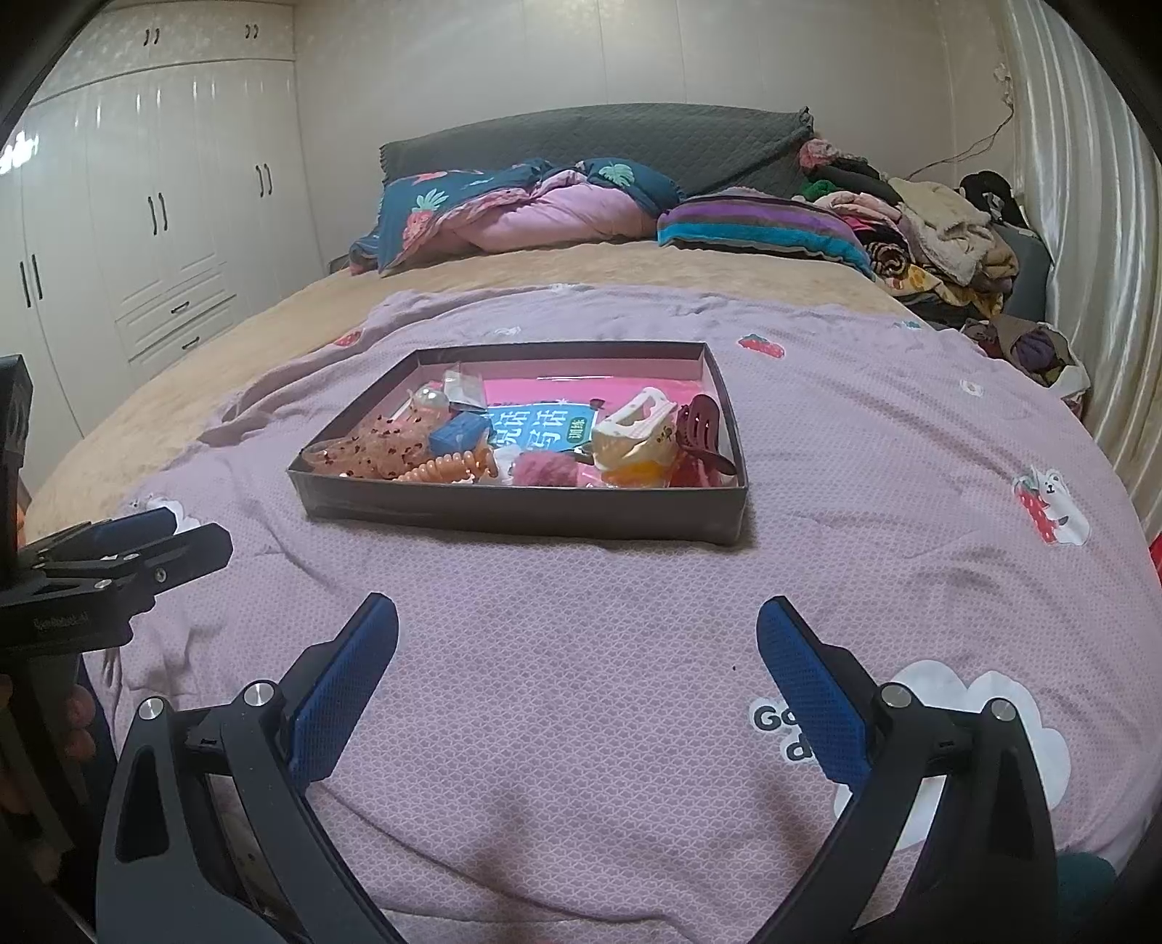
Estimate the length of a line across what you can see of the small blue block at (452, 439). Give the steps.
Physical size ≈ 5.0 cm
Endpoints: (432, 454), (487, 415)
Apparent size = √((487 − 432)² + (454 − 415)²) = 67 px
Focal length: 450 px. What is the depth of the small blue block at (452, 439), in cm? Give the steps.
Distance = focal length × physical size / apparent size = 450 × 5.0 / 67 = 33.6 cm
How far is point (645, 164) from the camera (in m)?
1.635
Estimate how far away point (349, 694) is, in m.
0.077
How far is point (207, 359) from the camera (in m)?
0.822
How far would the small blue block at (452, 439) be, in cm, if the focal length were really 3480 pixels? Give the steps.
Distance = focal length × physical size / apparent size = 3480 × 5.0 / 67 = 259.7 cm
